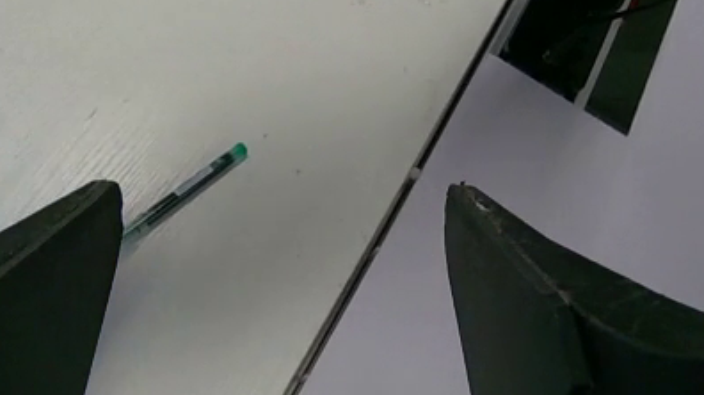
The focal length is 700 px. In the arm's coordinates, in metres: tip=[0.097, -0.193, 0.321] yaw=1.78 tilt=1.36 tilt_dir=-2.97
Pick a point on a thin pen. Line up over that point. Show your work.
Thin pen: pixel (182, 196)
Spot straight below the gripper: (203, 374)
Offset right in the image ~ -0.023 m
Offset up in the image ~ 0.110 m
Image right, in the arm's axes = (cos(yaw), sin(yaw)) = (cos(1.78), sin(1.78)) = (-0.208, 0.978)
Image up, in the arm's axes = (-sin(yaw), cos(yaw)) = (-0.978, -0.208)
Move = offset right * image right + offset up * image up = -0.023 * (-0.208, 0.978) + 0.110 * (-0.978, -0.208) = (-0.103, -0.045) m
New position = tip + move = (0.097, -0.193) + (-0.103, -0.045) = (-0.006, -0.238) m
Length of the move = sqrt((-0.103)**2 + (-0.045)**2) = 0.112 m
Lined up to begin with (within 0.02 m)? 0.112 >= 0.02, so no
